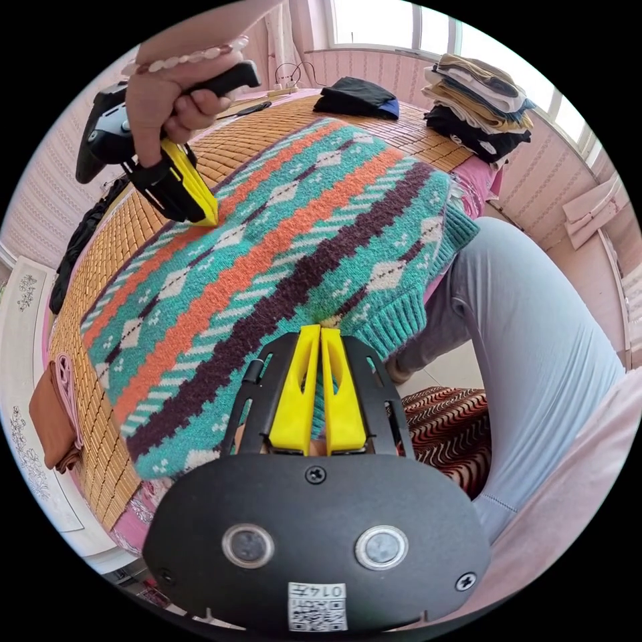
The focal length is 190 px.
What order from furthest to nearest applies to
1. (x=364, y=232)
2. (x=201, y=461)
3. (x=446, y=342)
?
1. (x=446, y=342)
2. (x=364, y=232)
3. (x=201, y=461)

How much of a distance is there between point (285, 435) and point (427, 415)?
46.2 cm

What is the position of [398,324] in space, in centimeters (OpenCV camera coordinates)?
(7.2, -0.4, 17.2)

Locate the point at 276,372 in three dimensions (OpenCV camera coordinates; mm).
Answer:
(-22, 21, 87)

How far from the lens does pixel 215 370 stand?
0.156 metres

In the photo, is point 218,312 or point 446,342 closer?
point 218,312

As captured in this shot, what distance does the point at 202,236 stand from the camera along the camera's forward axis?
0.184 m

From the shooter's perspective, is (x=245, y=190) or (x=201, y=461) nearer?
(x=201, y=461)

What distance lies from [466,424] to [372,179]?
43.2cm

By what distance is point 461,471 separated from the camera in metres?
0.171

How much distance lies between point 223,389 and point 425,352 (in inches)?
19.51

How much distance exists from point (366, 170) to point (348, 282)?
0.162m

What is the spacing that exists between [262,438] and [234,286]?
15.0 cm

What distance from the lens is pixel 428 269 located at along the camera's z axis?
0.182 m

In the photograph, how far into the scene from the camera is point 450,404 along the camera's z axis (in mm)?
392

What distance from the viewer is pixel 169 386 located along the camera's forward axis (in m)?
0.147

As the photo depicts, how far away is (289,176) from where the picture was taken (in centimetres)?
18.9

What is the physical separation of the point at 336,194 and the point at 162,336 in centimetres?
24.6

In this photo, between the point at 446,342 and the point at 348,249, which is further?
the point at 446,342

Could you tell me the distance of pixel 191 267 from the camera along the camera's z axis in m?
0.170

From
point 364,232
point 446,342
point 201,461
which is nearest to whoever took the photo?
point 201,461

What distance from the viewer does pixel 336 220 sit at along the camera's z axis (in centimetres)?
18.2

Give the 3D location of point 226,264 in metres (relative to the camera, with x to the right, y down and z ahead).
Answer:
(-0.099, -0.065, 0.172)
